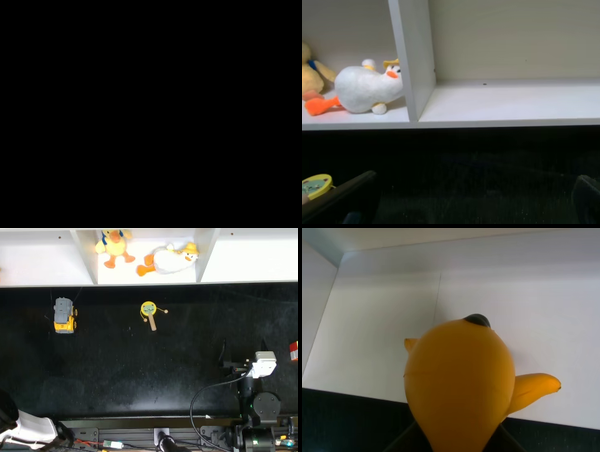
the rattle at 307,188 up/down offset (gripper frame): 16.3 centimetres down
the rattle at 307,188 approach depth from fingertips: 13.2 centimetres
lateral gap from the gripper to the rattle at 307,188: 25.2 centimetres left
